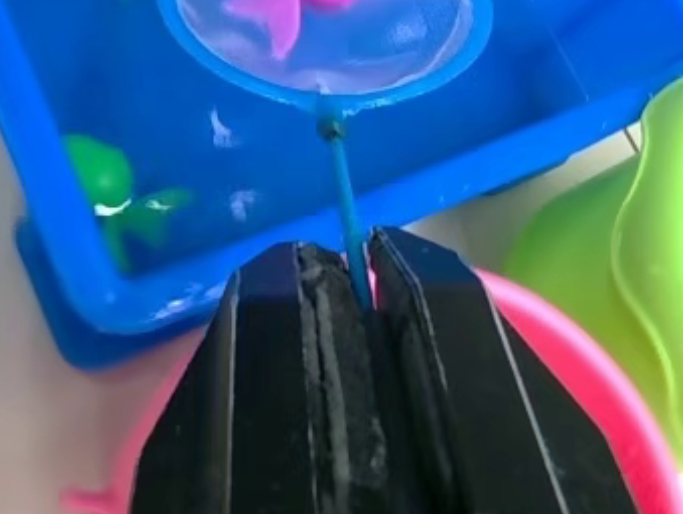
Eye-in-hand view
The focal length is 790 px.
Input: What depth would a depth sensor at the camera report for the surface at (482, 222)?
Output: Estimated at 0.255 m.
Input: What depth would a depth sensor at the camera report for the surface at (438, 327)?
Output: Estimated at 0.070 m.
Input: What depth would a depth sensor at the camera report for the surface at (512, 353)?
Output: Estimated at 0.069 m.
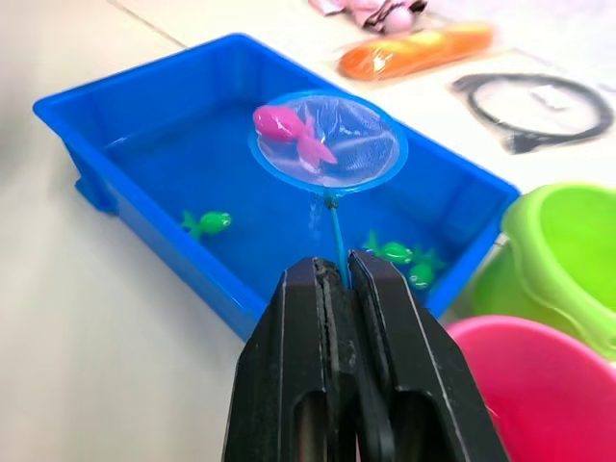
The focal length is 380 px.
Input: What depth would a depth sensor at the camera report for the surface at (179, 279)?
Output: Estimated at 0.264 m.
Input: What depth would a depth sensor at the camera report for the pink fish at (288, 130)?
Output: Estimated at 0.187 m.
Input: What depth would a depth sensor at the camera report for the surface at (130, 192)?
Output: Estimated at 0.233 m.
